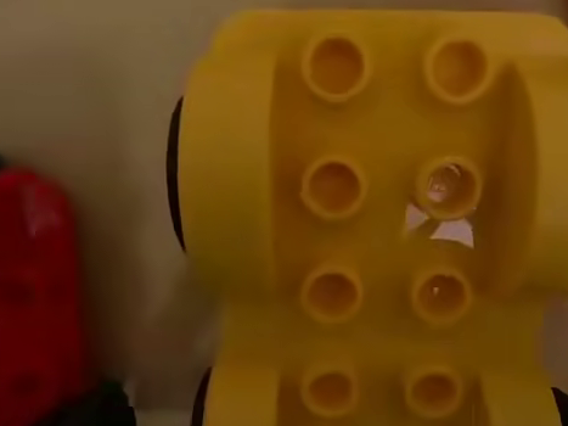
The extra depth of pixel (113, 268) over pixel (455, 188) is 3.5cm.
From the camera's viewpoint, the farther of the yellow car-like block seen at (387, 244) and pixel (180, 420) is pixel (180, 420).
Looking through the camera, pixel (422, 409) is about 7.2cm away.
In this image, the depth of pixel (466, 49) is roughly 6.2cm.
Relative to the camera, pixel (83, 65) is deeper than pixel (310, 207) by 2.7cm.
